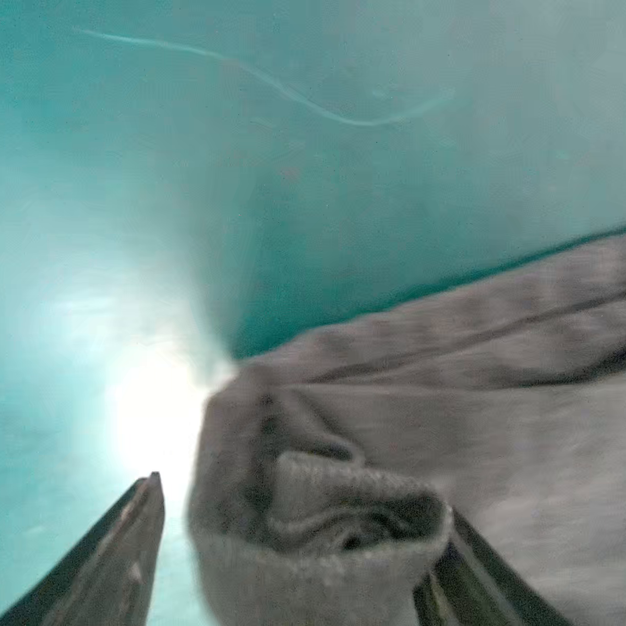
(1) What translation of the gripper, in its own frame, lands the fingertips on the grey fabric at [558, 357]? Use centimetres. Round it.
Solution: 10 to the right, 2 up, 4 forward
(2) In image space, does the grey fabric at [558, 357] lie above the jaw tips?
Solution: yes
